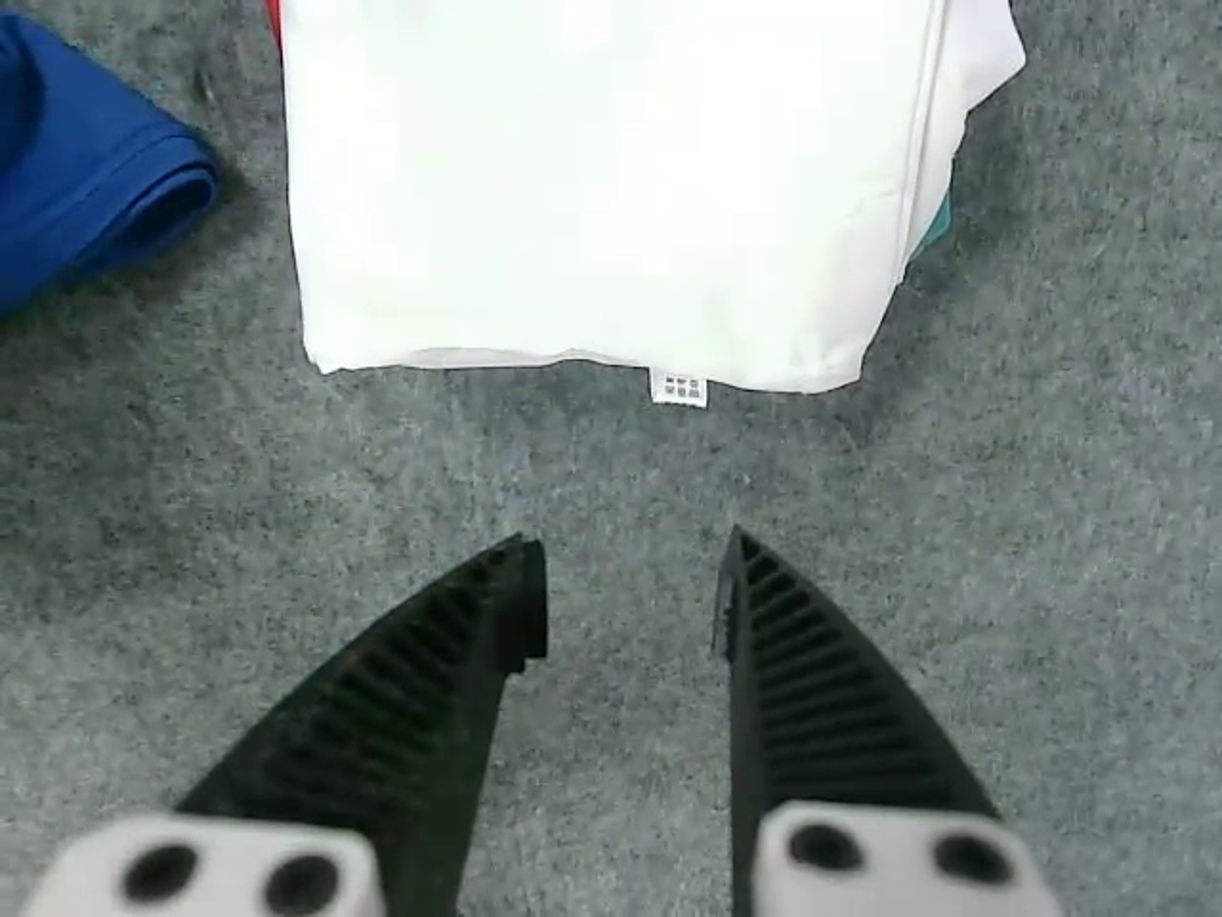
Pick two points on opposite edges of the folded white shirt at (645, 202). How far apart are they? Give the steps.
True span ≈ 16.1 cm
Opposite edges: (289, 202), (948, 202)
Apparent span = 948 − 289 = 659 px
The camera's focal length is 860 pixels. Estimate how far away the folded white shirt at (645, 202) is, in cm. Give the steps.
Depth = focal length × true span / apparent span = 860 × 16.1 / 659 = 21.0 cm
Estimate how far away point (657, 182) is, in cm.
20.7
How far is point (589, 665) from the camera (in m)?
0.284
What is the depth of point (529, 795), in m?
0.287
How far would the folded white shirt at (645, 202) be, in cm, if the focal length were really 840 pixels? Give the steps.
Depth = focal length × true span / apparent span = 840 × 16.1 / 659 = 20.5 cm
